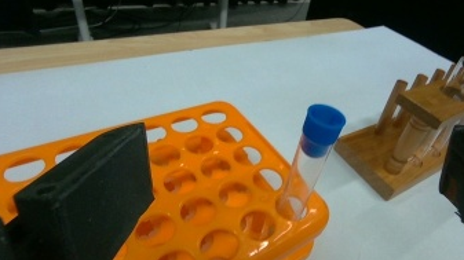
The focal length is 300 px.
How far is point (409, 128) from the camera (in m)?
0.223
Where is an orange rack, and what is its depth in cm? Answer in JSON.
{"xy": [212, 240], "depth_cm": 14.9}
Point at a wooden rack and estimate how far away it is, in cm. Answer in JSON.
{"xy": [377, 147], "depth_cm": 27.1}
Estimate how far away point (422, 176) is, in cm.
25.8
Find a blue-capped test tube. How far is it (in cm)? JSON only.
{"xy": [324, 121], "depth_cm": 12.2}
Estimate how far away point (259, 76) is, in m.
0.364
